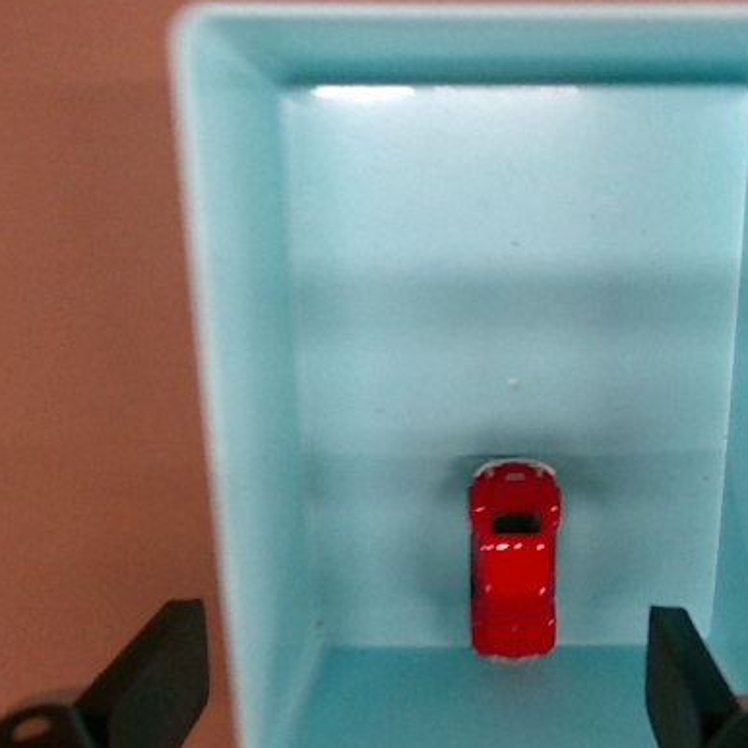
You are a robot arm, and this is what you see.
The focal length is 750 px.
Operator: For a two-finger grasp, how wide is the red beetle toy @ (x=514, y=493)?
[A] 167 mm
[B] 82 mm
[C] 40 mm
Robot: C
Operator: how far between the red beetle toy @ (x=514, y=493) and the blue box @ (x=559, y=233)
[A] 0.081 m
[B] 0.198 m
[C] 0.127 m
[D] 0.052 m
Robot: C
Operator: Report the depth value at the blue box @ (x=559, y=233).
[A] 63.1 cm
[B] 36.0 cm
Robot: B
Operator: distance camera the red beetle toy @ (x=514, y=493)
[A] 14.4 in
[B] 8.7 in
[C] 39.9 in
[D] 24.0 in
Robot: A
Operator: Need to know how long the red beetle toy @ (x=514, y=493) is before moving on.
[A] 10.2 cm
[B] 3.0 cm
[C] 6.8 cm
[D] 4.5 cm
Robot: A
